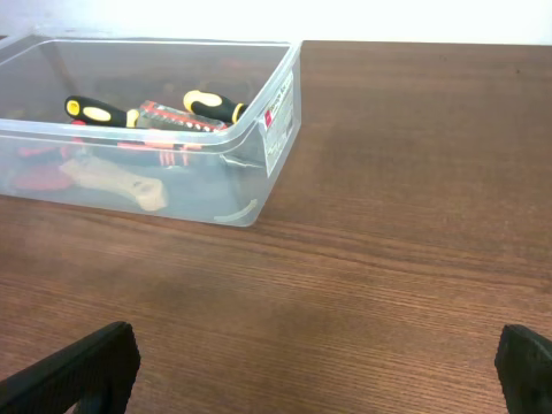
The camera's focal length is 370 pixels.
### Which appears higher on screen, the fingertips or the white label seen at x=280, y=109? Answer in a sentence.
In the frame, the white label seen at x=280, y=109 appears higher than the fingertips.

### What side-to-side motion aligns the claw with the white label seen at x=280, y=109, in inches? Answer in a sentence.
To be in line with the white label seen at x=280, y=109, the fingertips should slide 1.3 in to the left.

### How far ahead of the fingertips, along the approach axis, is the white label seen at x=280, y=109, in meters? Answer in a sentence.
Depth-wise, along the approach, the white label seen at x=280, y=109 lies in front of the fingers by 0.244 m.

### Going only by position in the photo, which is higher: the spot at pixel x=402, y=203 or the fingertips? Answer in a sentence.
In the photo, the spot at pixel x=402, y=203 appears higher than the fingertips.

